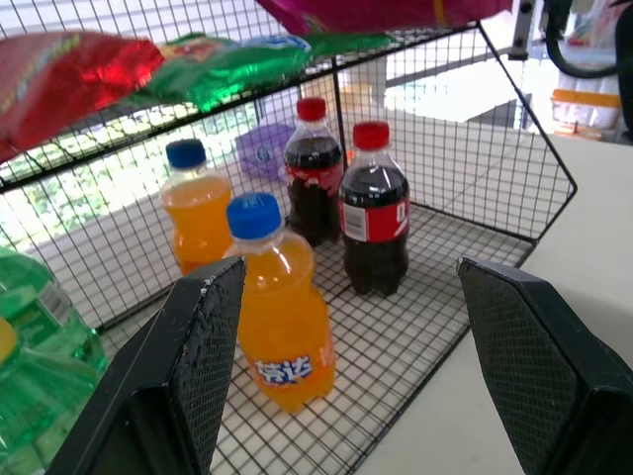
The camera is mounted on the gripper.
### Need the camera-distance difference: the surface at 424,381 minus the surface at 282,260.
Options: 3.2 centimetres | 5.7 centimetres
5.7 centimetres

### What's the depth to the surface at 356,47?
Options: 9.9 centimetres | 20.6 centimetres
20.6 centimetres

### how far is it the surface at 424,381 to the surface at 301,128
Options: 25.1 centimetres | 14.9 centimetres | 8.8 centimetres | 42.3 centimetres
25.1 centimetres

